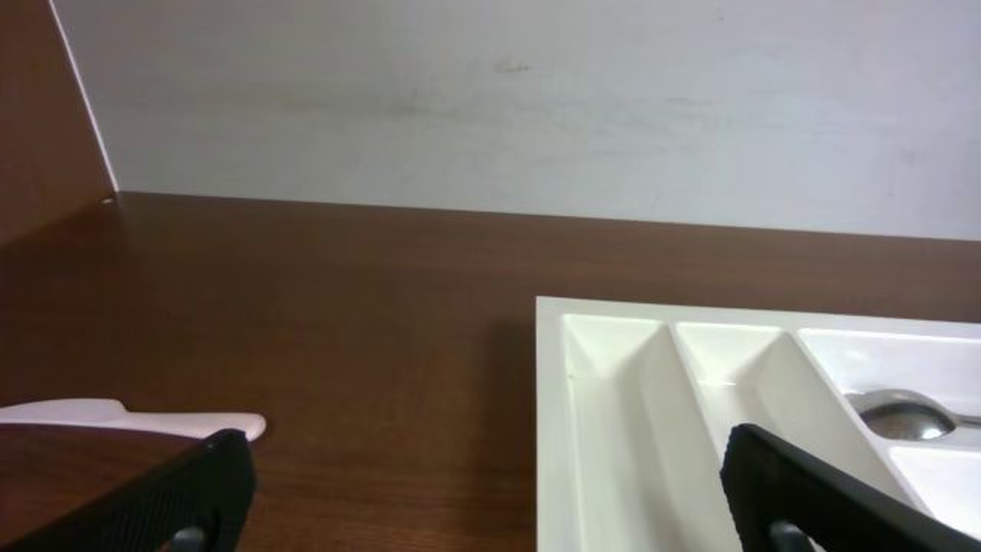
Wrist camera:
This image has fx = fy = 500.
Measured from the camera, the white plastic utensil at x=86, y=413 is 32.0 centimetres away.
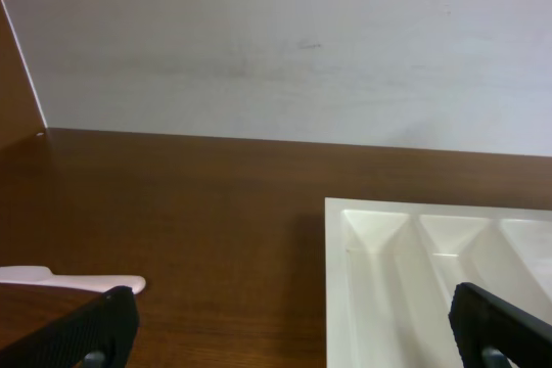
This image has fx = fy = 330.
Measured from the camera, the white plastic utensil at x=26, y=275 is 32.0 centimetres away.
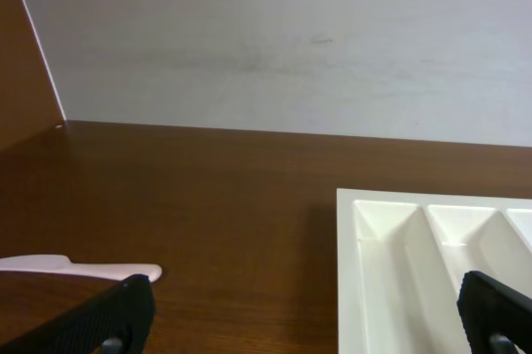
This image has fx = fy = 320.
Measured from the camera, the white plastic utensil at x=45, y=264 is 32.1 centimetres away.
